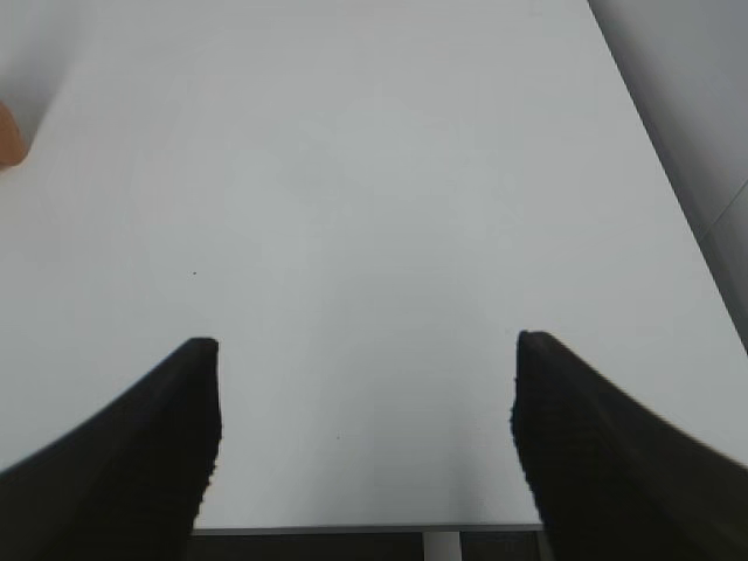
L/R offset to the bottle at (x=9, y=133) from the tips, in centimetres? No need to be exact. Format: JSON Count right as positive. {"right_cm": -27}
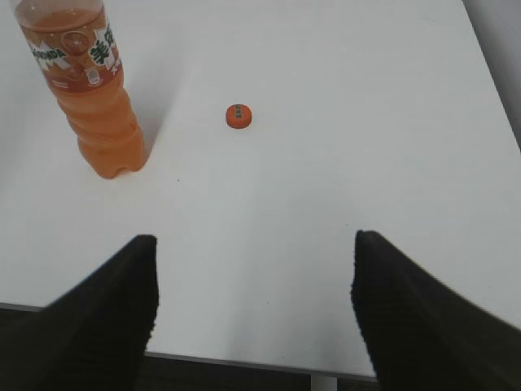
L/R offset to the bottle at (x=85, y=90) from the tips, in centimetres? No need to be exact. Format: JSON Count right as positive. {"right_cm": -13}
